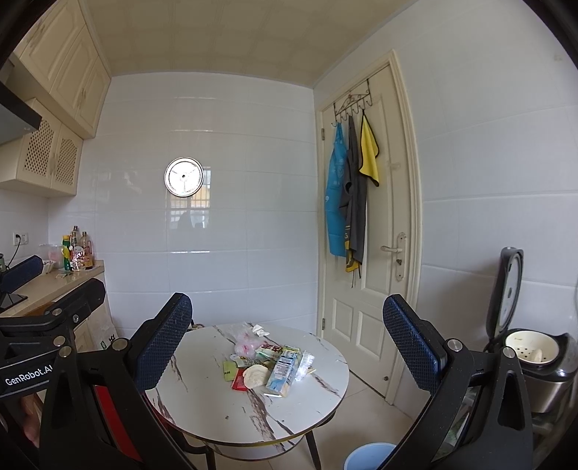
Please determine how far apart point <370, 67> and the door near <373, 233> are. Roughly is fine. Tell me briefly. Answer "n/a" if you can't see it.
Around 1.0 m.
What is the distance between the camera and point <203, 107>? Roughly is fine. Answer in a sentence.
Point <203, 107> sits about 1.4 m away.
